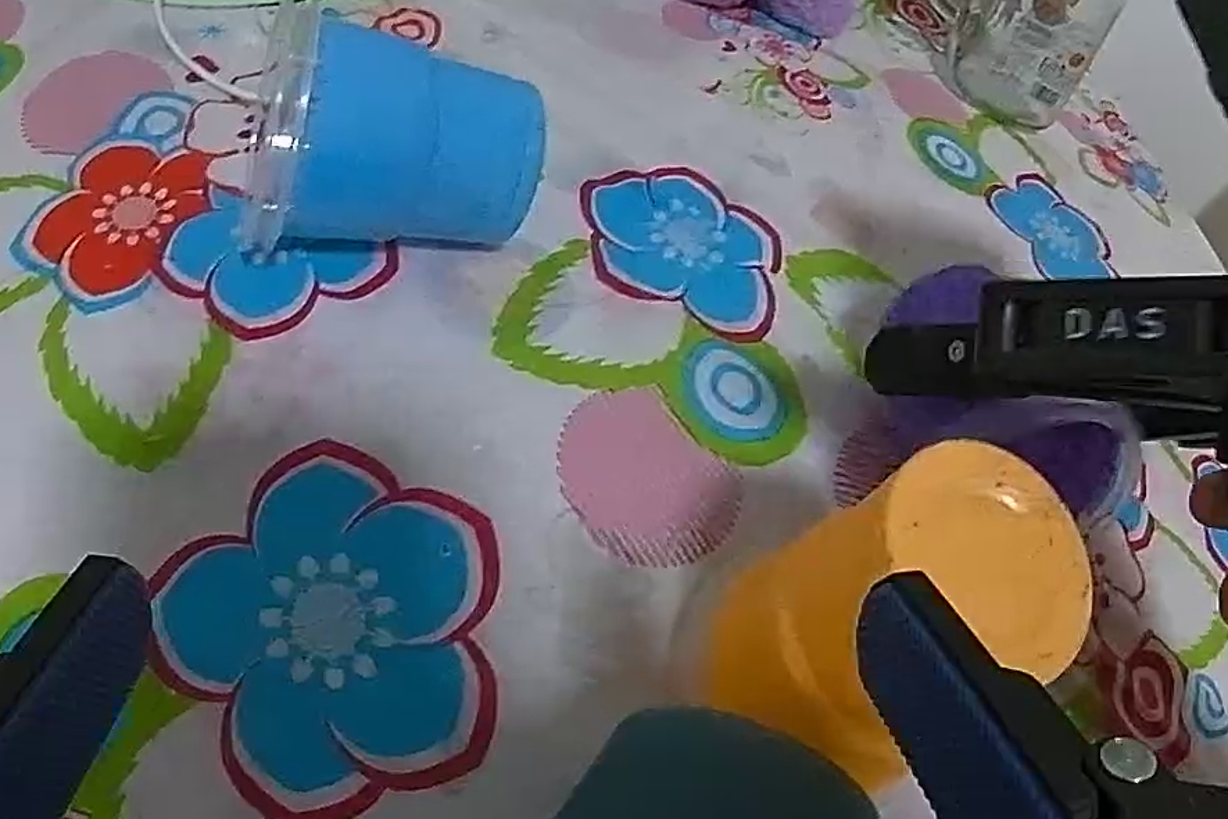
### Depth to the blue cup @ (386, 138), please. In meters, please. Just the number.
0.223

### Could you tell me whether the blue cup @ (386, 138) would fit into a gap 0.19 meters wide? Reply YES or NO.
YES.

